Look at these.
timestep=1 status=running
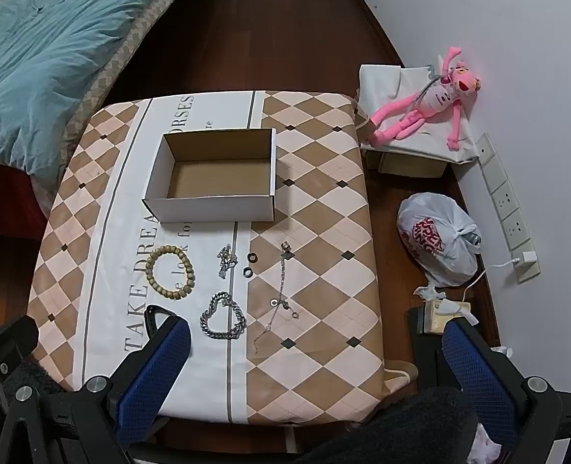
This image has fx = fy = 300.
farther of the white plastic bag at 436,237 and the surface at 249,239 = white plastic bag at 436,237
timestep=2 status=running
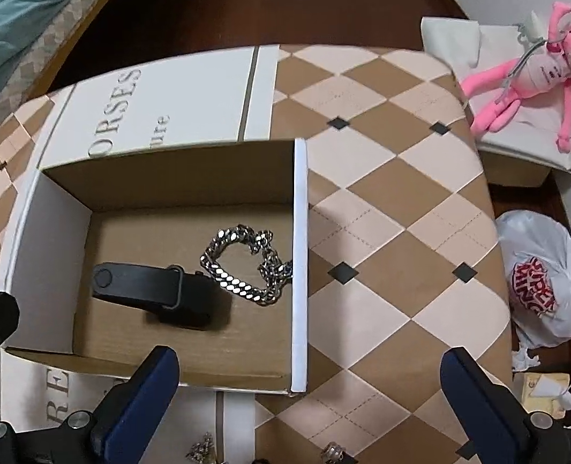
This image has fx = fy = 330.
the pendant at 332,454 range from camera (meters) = 0.16
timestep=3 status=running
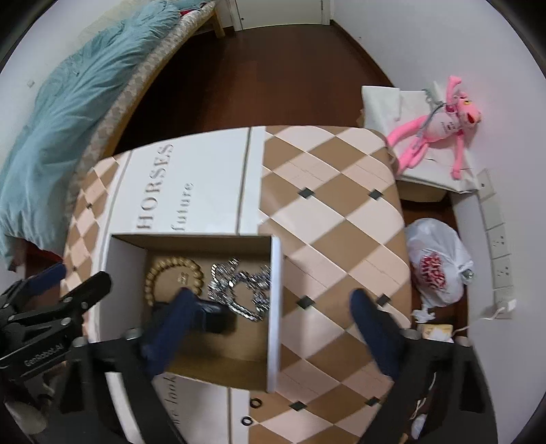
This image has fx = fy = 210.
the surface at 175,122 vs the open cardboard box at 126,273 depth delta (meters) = 0.75
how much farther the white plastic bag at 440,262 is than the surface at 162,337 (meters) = 0.36
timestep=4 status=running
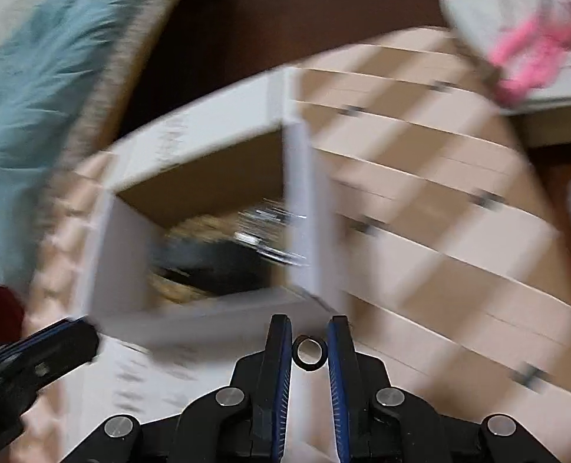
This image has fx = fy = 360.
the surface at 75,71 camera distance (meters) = 0.62
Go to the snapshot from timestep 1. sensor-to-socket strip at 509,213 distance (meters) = 0.66
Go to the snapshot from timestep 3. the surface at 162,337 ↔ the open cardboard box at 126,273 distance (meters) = 0.17
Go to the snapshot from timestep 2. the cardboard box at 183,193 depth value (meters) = 0.21
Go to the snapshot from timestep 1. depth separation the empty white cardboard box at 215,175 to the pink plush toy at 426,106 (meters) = 0.37
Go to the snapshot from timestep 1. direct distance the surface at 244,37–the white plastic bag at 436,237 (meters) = 1.48
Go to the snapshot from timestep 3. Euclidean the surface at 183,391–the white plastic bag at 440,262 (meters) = 0.63
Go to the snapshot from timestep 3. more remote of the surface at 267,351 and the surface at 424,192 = surface at 424,192
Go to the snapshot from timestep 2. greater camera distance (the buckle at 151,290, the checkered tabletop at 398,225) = checkered tabletop
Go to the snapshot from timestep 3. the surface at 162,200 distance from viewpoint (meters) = 0.26
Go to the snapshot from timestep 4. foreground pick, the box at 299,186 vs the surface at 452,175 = box at 299,186
